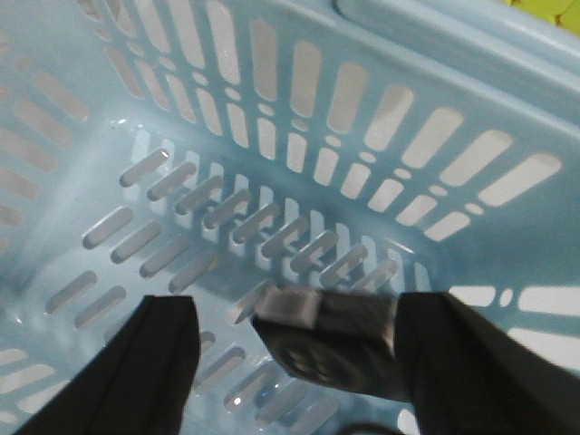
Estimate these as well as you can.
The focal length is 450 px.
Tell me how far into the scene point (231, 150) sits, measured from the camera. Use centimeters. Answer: Close to 30.8 cm.
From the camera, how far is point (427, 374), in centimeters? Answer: Its depth is about 9.1 cm.
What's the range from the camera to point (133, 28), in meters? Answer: 0.218 m, roughly.
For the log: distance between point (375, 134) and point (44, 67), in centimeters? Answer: My estimate is 18.2 cm.
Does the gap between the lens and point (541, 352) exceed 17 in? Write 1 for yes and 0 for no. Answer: 0
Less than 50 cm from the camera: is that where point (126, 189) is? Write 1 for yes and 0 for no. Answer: 1
